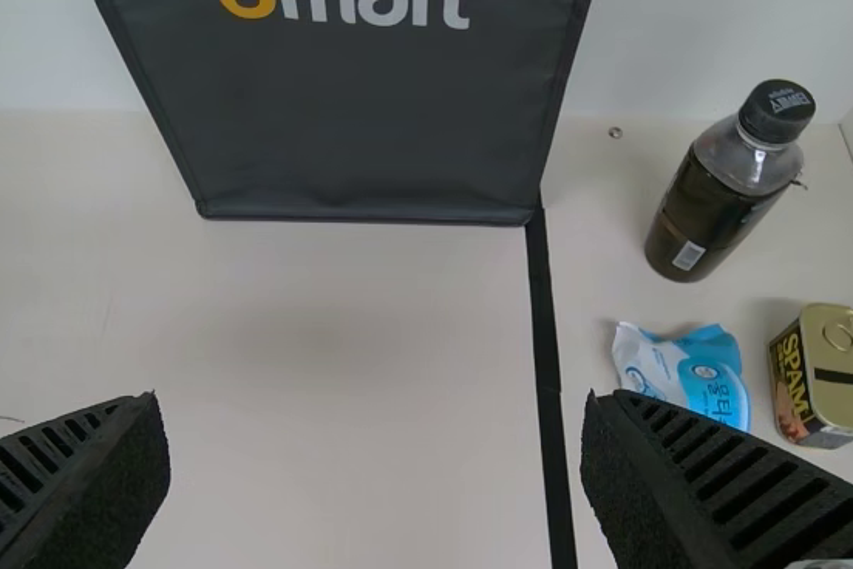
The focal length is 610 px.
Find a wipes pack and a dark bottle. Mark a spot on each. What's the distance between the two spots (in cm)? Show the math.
Wipes pack: at (688, 373), depth ~ 41.1 cm
Dark bottle: at (719, 192), depth ~ 41.6 cm
Difference in the image plane ~ 12.7 cm
Depth difference = 41.6 - 41.1 = 0.5 cm
Total distance = sqrt(difference in the image plane**2 + depth difference**2) = sqrt(12.7**2 + 0.5**2) = 12.7 cm
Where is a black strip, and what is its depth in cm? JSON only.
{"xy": [552, 419], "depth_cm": 46.1}
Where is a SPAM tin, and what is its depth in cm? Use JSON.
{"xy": [830, 376], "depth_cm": 42.8}
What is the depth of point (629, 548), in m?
0.092
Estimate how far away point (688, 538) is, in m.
0.075
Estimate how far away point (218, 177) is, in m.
0.496
